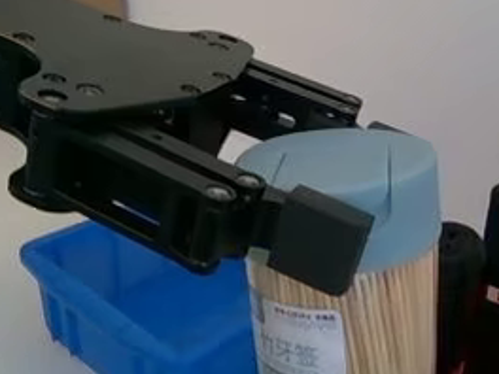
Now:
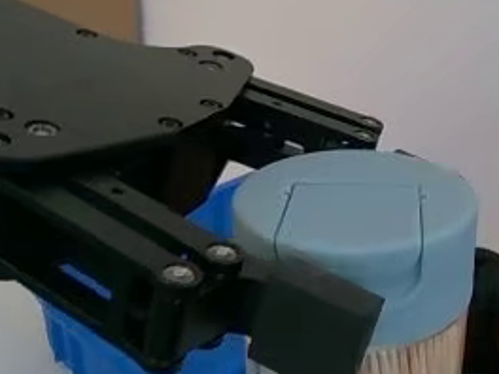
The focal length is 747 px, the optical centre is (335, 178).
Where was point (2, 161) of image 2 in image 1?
[63, 112]
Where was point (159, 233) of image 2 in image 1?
[197, 166]
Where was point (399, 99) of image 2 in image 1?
[377, 93]
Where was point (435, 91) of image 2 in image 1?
[411, 85]
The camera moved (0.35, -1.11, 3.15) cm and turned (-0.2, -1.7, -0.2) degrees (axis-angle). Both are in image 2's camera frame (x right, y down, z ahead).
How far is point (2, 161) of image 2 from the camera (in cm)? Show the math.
Match in image 1: (63, 112)
Lens distortion: small
With the camera's turn undone = (63, 112) rotated by (0.2, 1.7, 0.2) degrees = (88, 109)
Disparity in x = 88 - 2 = 86 px
Pixels from centre = 88 - 335 = -247 px
Depth = (focal length * move right - pixels from centre * move ahead) / disparity = (747 * 0.35 - (-247) * 3.15) / 86 = (261.45 - (-778.05)) / 86 = 1039.5 / 86 = 12.1 cm
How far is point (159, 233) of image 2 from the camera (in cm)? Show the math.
Match in image 1: (197, 166)
Lens distortion: small
With the camera's turn undone = (197, 166) rotated by (0.2, 1.7, 0.2) degrees = (220, 163)
Disparity in y = 163 - 233 = -70 px
Pixels from centre = 163 - 178 = -15 px
Depth = (focal length * move down - pixels from centre * move ahead) / disparity = (747 * (-1.11) - (-15) * 3.15) / (-70) = (-829.17 - (-47.25)) / (-70) = -781.92 / (-70) = 11.2 cm
